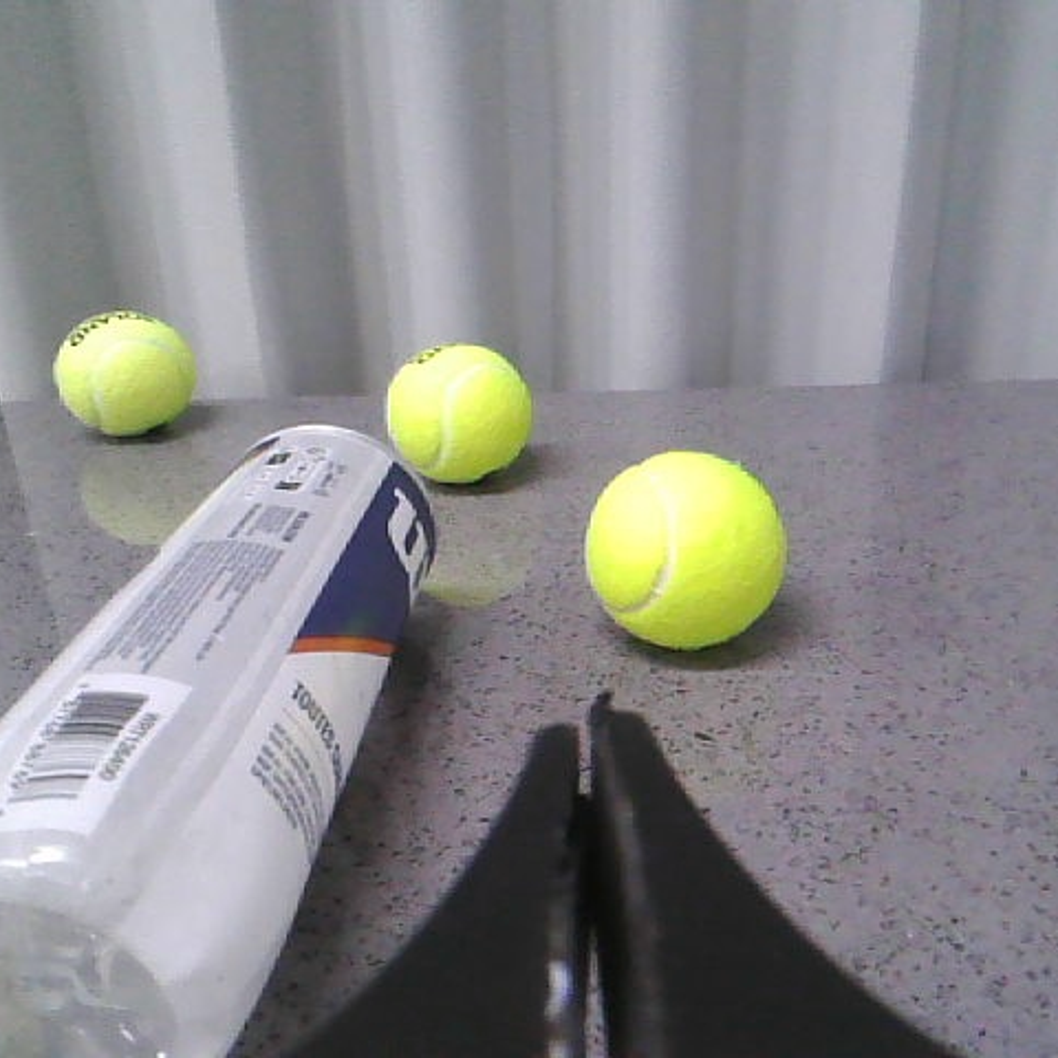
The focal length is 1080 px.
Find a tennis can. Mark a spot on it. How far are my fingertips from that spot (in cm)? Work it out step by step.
Where the fingertips would meet: at (600, 801), depth ≈ 11.7 cm
Tennis can: at (87, 893), depth ≈ 18.3 cm
Forward = object depth − fingertip depth = 18.3 − 11.7 = 6.6 cm
Right of the fingertips ≈ -8.4 cm
Down from the fingertips ≈ 3.3 cm
Total distance = √(forward² + right² + down²) = √(6.6² + (-8.4)² + 3.3²) = 11.2 cm
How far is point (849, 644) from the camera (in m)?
0.37
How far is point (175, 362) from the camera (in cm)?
57.7
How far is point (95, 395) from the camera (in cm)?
55.5
